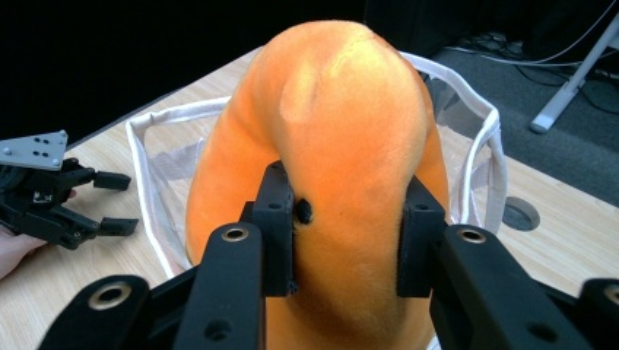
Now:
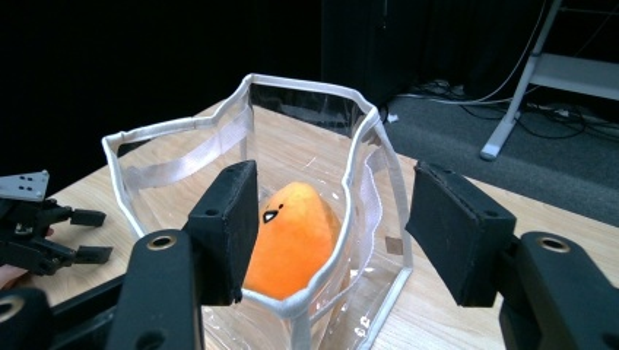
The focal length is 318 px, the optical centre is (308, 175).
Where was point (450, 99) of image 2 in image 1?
[504, 58]
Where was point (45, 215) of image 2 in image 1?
[66, 178]
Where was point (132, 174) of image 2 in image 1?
[162, 163]
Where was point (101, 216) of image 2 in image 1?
[126, 180]
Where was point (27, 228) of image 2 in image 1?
[45, 196]
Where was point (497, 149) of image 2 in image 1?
[550, 121]
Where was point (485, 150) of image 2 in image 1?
[536, 122]
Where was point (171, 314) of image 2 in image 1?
on the gripper
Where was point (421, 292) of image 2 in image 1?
hidden
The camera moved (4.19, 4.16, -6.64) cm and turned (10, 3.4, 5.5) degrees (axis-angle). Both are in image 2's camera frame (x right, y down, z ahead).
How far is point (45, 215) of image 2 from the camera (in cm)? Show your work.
Same point in image 1: (66, 178)
Lens distortion: small
With the camera's turn undone = (66, 178) rotated by (-10, -3.4, -5.5) degrees = (33, 262)
Disparity in y = 262 - 215 = 47 px
Pixels from centre = 262 - 175 = 87 px
Depth = (focal length × move down - pixels from centre × move ahead) / disparity = (318 × 4.16 - 87 × (-6.64)) / 47 = (1322.88 - (-577.68)) / 47 = 1900.56 / 47 = 40.4 cm
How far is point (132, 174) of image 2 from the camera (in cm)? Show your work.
Same point in image 1: (162, 163)
Lens distortion: small
With the camera's turn undone = (162, 163) rotated by (-10, -3.4, -5.5) degrees = (139, 235)
Disparity in y = 235 - 174 = 61 px
Pixels from centre = 235 - 175 = 60 px
Depth = (focal length × move down - pixels from centre × move ahead) / disparity = (318 × 4.16 - 60 × (-6.64)) / 61 = (1322.88 - (-398.4)) / 61 = 1721.28 / 61 = 28.2 cm
